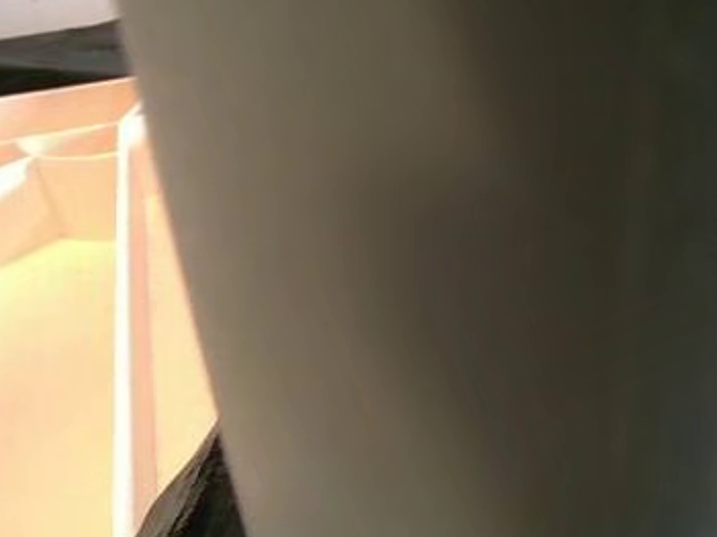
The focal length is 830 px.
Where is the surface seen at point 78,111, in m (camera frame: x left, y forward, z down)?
(0.100, 0.310, -0.057)

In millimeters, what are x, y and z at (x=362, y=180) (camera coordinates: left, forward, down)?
(0, 46, -5)

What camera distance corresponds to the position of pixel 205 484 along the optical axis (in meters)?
0.071

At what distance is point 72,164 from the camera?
0.296 m

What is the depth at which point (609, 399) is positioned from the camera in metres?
0.048

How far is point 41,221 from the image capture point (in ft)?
0.992

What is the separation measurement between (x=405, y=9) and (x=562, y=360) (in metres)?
0.022

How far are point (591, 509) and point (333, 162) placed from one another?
0.027 metres

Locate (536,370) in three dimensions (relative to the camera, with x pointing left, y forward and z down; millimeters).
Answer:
(-11, 48, 6)

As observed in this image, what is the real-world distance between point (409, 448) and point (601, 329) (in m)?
0.015

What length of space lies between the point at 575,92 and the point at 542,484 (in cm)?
2.5

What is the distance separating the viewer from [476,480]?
0.053 meters

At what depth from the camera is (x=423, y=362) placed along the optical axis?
0.050m

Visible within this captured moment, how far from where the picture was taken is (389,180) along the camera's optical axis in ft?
0.148

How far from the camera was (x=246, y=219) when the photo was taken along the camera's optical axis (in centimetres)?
4.9

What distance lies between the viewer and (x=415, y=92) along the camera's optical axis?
0.042 metres
